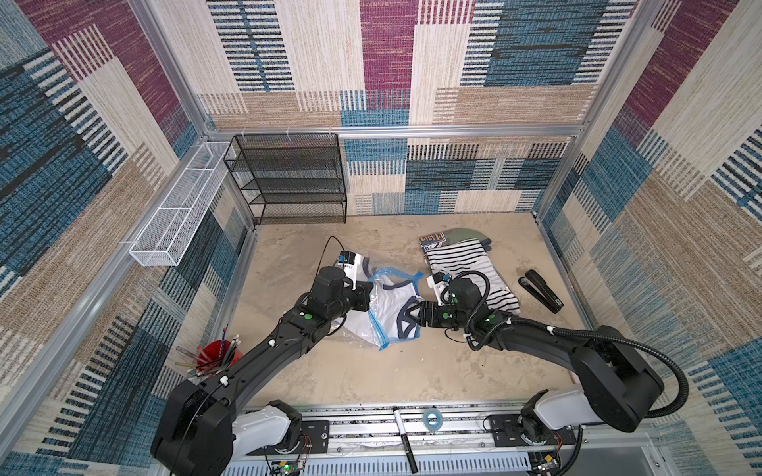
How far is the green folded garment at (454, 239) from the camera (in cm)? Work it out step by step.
Edge pixels: (418, 238), (490, 240)
True size: about 26.5 cm
Apparent size = sqrt((490 - 418)^2 + (240 - 238)^2) = 72 px
Focal length: about 300 px
Distance from the camera = focal length * true size / apparent size = 300 * 26.5 / 72 = 110.4 cm
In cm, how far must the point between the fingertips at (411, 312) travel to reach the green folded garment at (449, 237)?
38.1
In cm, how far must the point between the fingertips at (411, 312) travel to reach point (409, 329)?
5.2
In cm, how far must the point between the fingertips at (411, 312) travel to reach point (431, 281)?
11.3
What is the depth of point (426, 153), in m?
1.056
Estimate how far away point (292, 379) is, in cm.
84.1
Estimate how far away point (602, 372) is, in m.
0.443
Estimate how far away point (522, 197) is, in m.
1.213
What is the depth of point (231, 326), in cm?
96.7
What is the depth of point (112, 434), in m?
0.623
